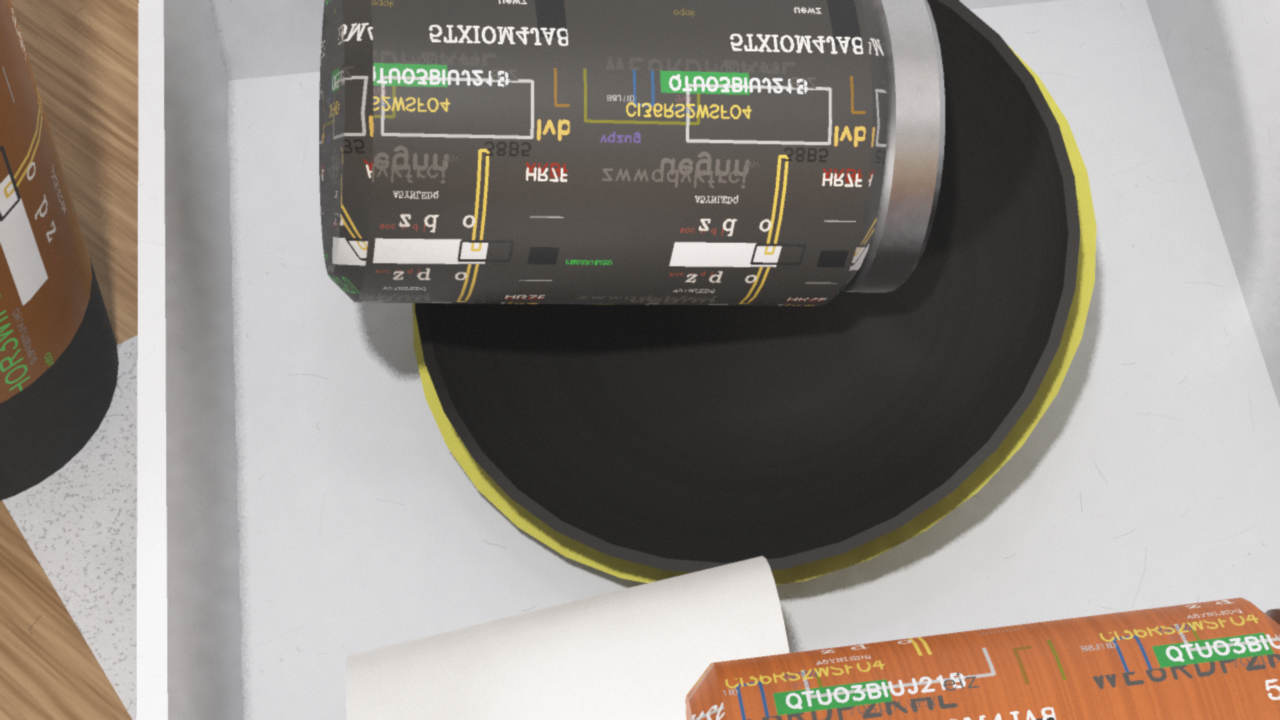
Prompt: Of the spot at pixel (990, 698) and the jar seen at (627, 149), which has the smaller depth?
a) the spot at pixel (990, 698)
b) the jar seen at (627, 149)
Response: a

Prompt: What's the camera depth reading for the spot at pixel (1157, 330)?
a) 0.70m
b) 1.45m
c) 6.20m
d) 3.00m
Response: a

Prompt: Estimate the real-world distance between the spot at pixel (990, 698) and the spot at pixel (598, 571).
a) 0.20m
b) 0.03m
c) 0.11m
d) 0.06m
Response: a

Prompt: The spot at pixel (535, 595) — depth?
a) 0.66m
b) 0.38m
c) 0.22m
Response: a

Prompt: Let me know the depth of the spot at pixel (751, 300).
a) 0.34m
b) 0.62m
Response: b

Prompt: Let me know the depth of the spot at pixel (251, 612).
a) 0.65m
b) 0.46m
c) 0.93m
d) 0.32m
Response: a

